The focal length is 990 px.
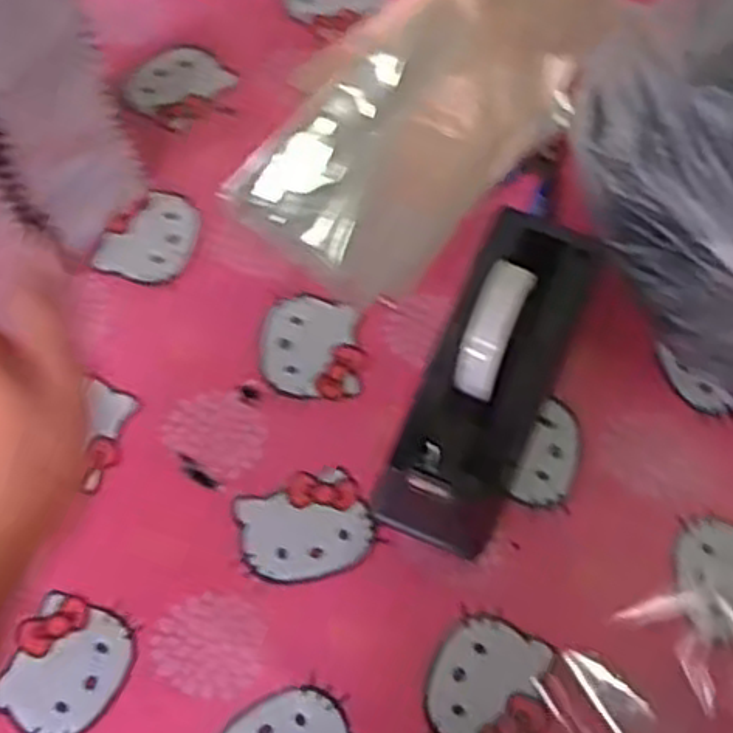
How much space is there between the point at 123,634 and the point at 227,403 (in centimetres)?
16.5

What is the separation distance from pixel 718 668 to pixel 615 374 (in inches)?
8.30

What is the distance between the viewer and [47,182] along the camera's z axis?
695 millimetres

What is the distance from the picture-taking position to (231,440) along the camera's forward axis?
0.677 metres

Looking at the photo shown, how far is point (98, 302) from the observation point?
2.394ft

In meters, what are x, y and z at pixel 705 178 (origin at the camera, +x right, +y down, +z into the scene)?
(0.208, -0.113, 0.588)

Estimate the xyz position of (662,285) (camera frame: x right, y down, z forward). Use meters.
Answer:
(0.194, -0.052, 0.629)

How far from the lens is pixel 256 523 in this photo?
25.62 inches

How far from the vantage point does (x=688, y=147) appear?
0.588m

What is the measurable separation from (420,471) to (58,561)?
24.4cm

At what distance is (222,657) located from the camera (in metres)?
0.614

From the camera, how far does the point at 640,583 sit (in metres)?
0.612

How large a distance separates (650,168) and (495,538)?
25.6cm

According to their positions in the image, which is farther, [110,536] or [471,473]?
[110,536]

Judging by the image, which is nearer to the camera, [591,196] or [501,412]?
[501,412]

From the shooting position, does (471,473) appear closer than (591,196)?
Yes

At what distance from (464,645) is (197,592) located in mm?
171

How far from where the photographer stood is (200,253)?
752 mm

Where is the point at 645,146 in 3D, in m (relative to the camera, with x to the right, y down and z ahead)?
(0.177, -0.137, 0.612)

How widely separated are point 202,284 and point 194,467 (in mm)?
146

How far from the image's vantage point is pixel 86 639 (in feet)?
2.035
